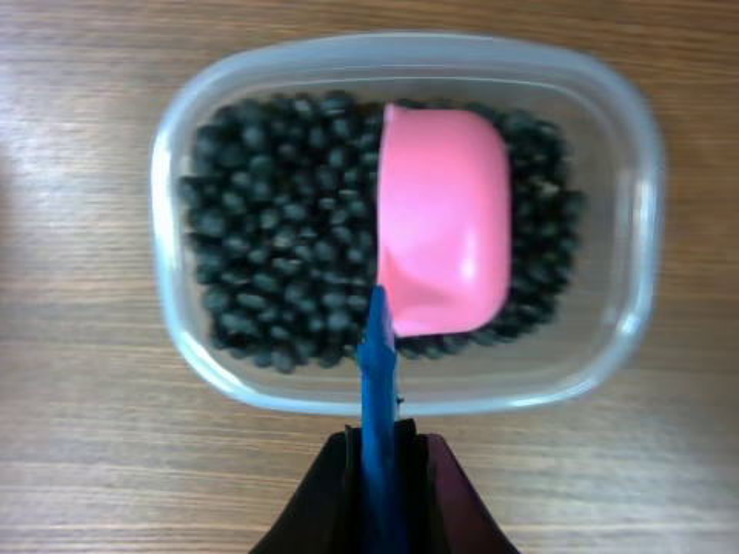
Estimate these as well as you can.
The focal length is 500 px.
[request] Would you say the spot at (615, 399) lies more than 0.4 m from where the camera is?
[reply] No.
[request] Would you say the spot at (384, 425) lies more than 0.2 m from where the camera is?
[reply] No.
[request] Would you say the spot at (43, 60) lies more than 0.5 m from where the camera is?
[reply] No.
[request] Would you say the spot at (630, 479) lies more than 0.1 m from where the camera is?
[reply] Yes.
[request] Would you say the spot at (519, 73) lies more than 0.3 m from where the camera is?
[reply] No.
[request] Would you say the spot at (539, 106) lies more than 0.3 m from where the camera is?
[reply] No.
